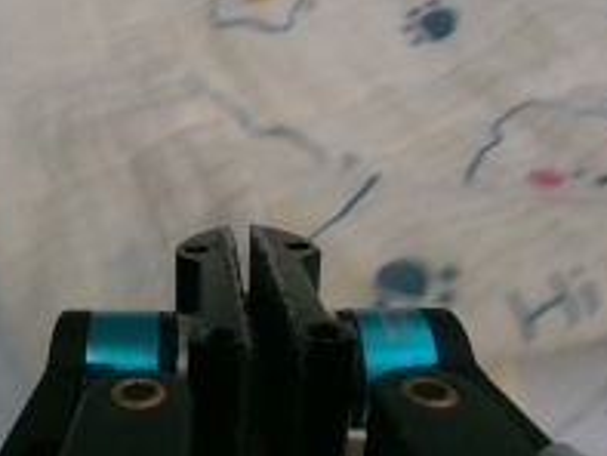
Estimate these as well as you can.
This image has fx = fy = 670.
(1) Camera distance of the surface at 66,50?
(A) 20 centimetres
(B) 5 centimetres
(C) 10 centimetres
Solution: A
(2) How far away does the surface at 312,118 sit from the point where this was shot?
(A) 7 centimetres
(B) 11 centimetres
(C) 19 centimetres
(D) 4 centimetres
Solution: C
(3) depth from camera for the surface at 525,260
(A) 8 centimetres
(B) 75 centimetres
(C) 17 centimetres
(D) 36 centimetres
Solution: C
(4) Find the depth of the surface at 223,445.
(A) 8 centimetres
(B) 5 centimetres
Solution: A
